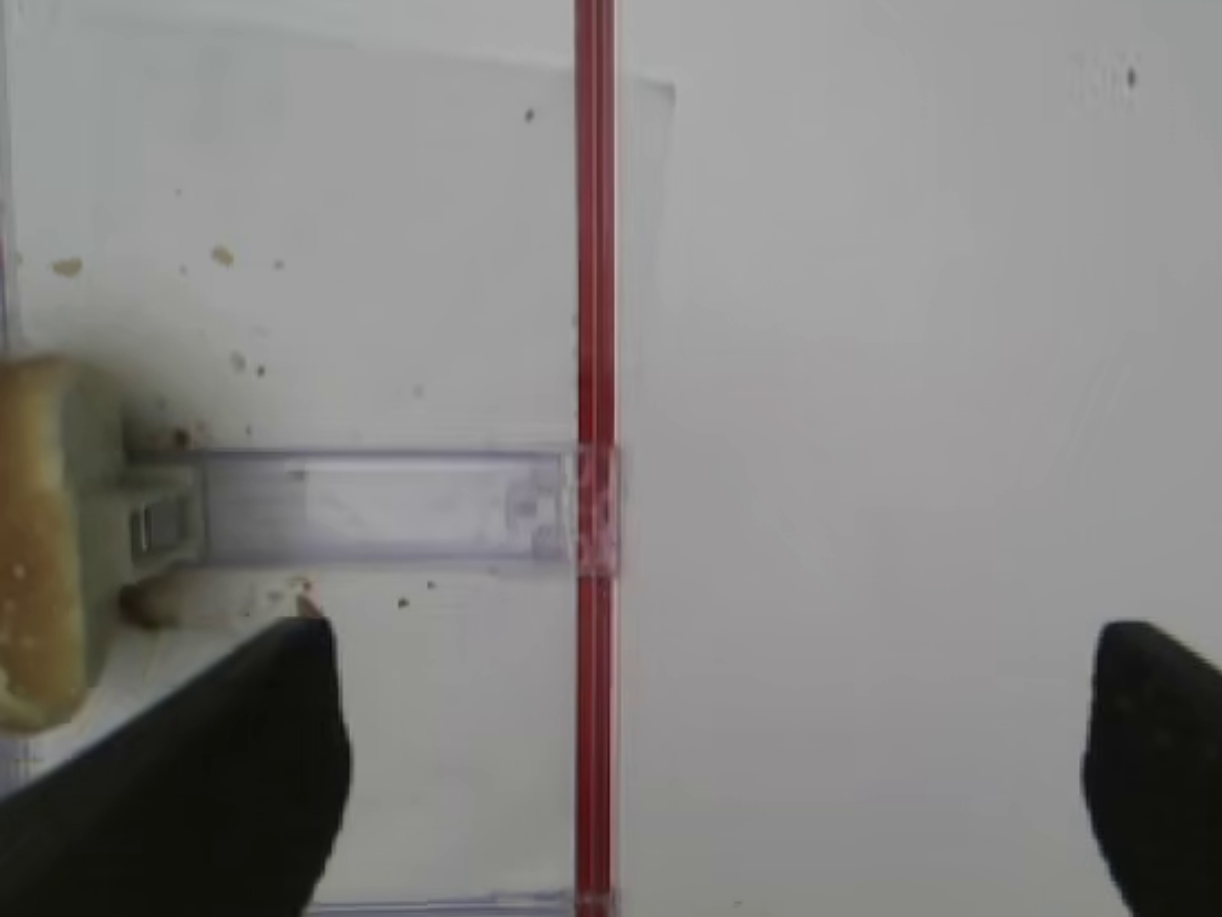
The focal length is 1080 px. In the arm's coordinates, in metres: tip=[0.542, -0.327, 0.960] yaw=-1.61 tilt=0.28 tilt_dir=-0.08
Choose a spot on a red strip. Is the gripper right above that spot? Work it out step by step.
Red strip: at (595, 350)
Spot straight below the gripper: (703, 453)
Gap right in the picture ≈ -0.031 m
Gap up in the picture ≈ 0.030 m
Picture right, in the arm's axes = (cos(yaw), sin(yaw)) = (cos(-1.61), sin(-1.61)) = (-0.039, -0.999)
Picture up, in the arm's axes = (-sin(yaw), cos(yaw)) = (0.999, -0.039)
Move = gap right × picture right + gap up × picture up = -0.031 × (-0.039, -0.999) + 0.030 × (0.999, -0.039) = (0.031, 0.030) m
New position = tip + move = (0.542, -0.327) + (0.031, 0.030) = (0.573, -0.297) m
Distance to move = √(0.031² + 0.030²) = 0.043 m
Lined up (within 0.02 m)? 0.043 ≥ 0.02, so no
